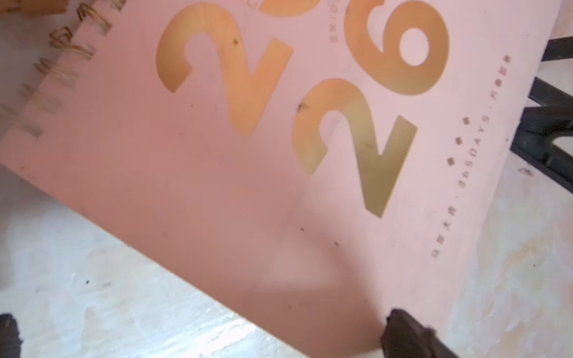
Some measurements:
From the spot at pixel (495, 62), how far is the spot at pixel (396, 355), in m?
Straight line: 0.085 m.
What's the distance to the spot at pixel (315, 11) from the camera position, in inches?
Estimated at 4.2 in.
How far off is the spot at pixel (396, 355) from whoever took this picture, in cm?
About 10.4 cm.
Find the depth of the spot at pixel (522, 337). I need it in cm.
Roughly 31.8 cm.
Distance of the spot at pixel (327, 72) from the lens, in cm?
Close to 10.6 cm.
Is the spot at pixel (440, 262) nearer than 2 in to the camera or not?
no
